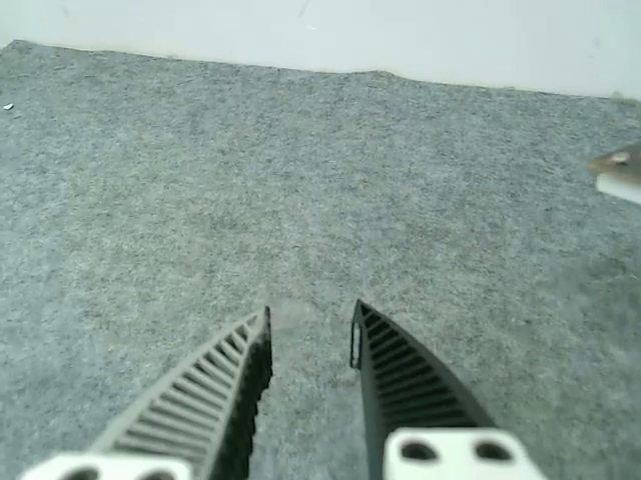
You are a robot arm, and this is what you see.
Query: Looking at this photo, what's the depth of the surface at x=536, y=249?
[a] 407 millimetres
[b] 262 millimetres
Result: [b] 262 millimetres
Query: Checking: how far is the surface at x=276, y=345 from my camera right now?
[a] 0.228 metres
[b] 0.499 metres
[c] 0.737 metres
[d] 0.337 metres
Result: [a] 0.228 metres
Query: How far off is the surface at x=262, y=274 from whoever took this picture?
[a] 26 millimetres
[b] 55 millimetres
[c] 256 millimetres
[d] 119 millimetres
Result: [c] 256 millimetres
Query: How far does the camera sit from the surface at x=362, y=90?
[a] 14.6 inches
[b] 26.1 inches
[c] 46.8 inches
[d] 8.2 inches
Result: [a] 14.6 inches
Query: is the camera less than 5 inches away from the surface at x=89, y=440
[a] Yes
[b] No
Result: [b] No
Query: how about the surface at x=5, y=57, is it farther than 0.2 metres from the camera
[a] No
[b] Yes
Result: [b] Yes
